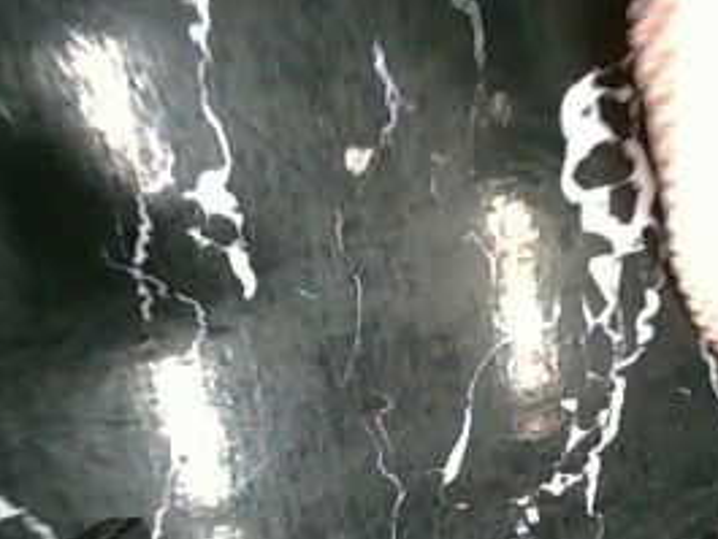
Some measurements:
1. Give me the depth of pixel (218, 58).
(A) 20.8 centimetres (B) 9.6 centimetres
A
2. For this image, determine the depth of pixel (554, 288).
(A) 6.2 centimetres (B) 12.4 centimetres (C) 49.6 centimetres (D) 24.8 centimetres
D
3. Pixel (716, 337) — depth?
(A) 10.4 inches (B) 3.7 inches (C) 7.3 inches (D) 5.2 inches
A
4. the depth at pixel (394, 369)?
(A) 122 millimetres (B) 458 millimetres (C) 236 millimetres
C
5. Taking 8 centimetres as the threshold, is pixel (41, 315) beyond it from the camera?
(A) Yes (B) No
A
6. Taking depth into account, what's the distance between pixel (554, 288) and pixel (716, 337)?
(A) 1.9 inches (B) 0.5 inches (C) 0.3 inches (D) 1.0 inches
A
